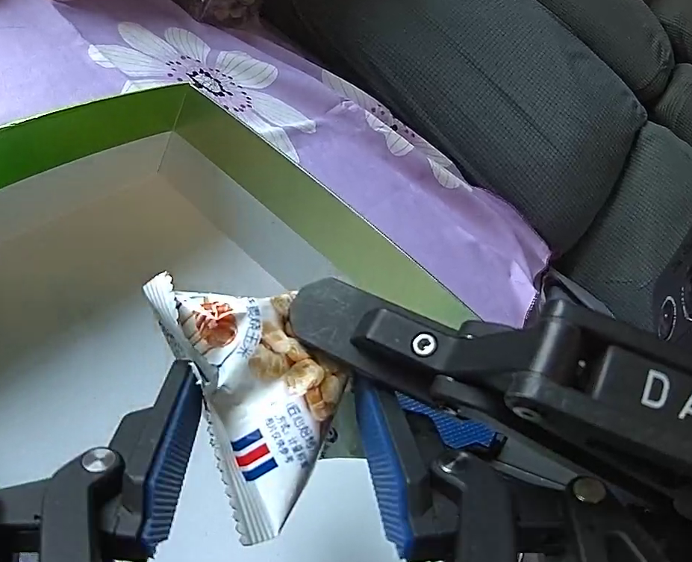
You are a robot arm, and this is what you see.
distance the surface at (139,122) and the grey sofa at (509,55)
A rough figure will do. 60 centimeters
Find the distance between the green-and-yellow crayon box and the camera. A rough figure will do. not found
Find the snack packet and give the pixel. (263,406)
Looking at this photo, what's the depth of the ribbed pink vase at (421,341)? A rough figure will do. not visible
